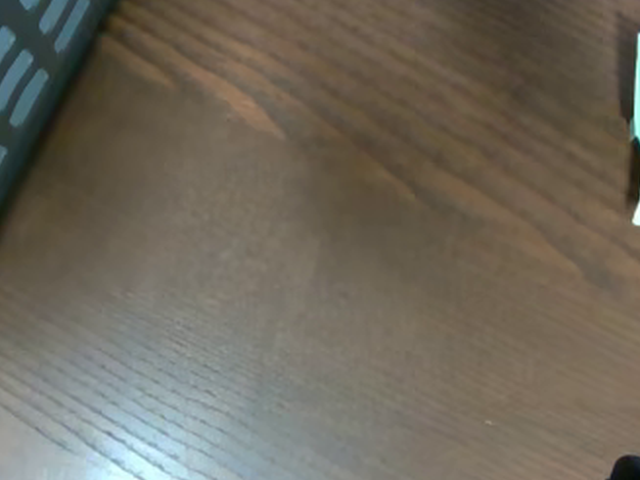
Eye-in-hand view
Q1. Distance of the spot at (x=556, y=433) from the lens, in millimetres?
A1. Depth: 308 millimetres.

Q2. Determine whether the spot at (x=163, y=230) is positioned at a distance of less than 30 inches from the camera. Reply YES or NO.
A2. YES.

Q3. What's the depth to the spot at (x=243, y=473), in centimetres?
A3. Estimated at 29.8 centimetres.

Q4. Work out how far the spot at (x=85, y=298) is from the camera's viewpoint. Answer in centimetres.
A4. Estimated at 30.2 centimetres.

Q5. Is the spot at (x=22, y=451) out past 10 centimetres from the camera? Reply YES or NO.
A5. YES.

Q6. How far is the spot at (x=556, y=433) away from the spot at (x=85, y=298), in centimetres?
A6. 23.7 centimetres or so.

